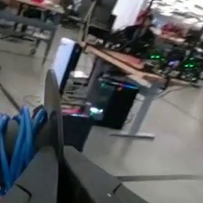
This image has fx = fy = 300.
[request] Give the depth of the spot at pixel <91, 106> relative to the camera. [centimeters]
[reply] Roughly 356 cm.
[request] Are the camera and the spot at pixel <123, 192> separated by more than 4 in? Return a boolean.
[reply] False
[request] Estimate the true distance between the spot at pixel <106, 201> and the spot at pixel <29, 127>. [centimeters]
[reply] Roughly 5 cm.
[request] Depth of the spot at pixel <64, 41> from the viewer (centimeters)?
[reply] Roughly 243 cm.
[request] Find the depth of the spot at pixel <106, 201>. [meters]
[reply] Roughly 0.07 m.
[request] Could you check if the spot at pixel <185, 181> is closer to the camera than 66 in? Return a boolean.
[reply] False
